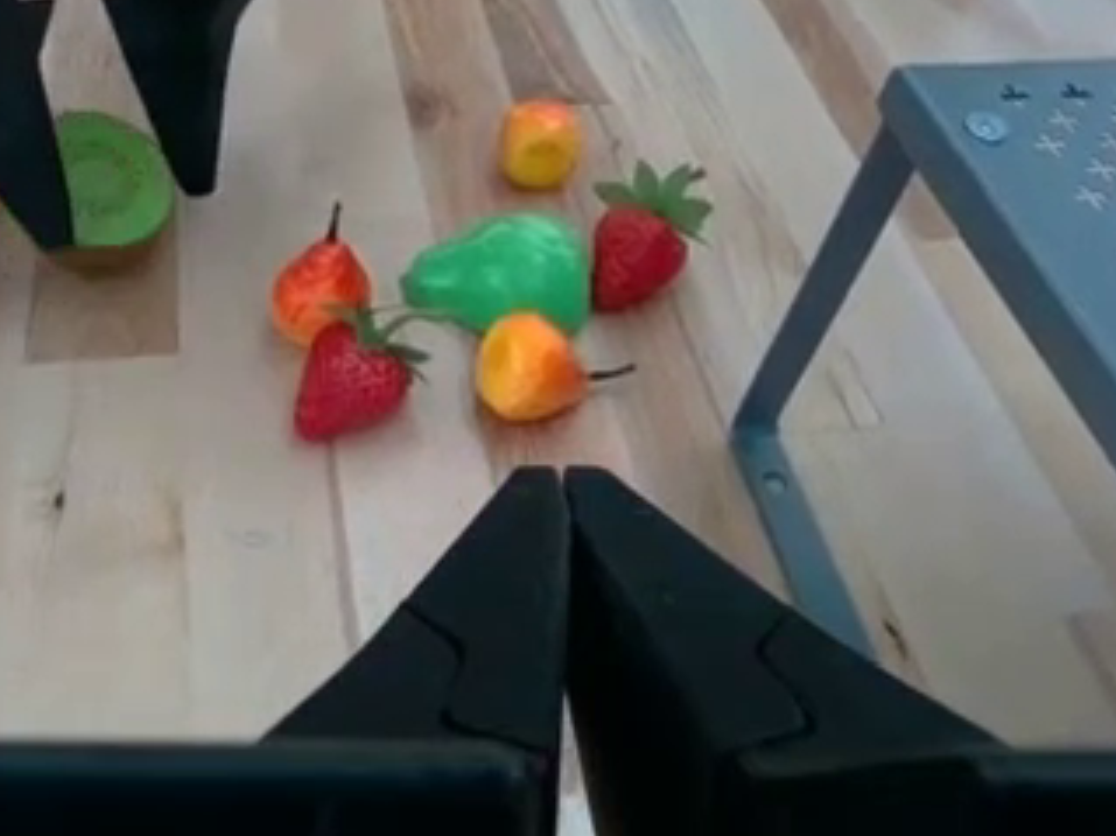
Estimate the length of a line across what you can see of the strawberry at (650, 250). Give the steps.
True span ≈ 4.2 cm
Edges: (648, 294), (655, 172)
Apparent span = √((655 - 648)² + (294 - 172)²) = 122 px
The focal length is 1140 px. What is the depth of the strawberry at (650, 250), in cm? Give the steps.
Distance = focal length · true span / apparent span = 1140 · 4.2 / 122 = 39.2 cm
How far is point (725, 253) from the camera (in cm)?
40.6
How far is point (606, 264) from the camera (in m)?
0.374
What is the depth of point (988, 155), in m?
0.234
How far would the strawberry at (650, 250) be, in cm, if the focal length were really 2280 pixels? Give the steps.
Distance = focal length · true span / apparent span = 2280 · 4.2 / 122 = 78.5 cm
